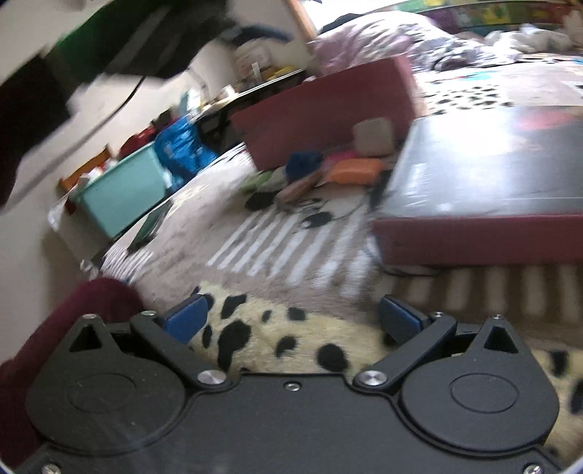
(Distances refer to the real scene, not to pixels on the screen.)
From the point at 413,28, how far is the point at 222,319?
1453 mm

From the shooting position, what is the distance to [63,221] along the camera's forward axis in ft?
3.912

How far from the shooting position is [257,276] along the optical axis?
0.225m

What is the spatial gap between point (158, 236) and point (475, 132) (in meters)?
0.486

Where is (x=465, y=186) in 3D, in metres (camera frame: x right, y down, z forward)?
(0.108, -0.031, 0.143)

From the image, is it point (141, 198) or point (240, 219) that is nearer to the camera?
point (240, 219)

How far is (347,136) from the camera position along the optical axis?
340mm

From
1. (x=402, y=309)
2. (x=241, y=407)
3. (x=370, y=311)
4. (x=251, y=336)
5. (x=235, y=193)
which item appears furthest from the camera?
(x=235, y=193)

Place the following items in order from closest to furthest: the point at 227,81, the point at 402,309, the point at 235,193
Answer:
the point at 402,309 < the point at 235,193 < the point at 227,81

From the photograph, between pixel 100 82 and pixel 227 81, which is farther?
pixel 227 81

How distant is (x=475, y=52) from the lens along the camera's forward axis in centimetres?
66.8

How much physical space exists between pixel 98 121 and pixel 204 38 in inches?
68.63

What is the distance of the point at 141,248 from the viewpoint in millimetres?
447

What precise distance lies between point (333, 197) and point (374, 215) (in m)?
0.112

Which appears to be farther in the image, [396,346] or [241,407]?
[396,346]

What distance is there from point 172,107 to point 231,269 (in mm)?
1933

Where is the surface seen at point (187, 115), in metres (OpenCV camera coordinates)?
(-0.602, -0.685, 1.362)

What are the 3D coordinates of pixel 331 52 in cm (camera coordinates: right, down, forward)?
(20.8, -99.5, 122.3)

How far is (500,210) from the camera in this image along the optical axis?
113mm

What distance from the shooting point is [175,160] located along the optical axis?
1307mm

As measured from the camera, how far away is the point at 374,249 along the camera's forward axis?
0.614 feet

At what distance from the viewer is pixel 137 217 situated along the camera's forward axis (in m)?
1.207

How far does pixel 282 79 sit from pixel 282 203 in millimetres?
1798
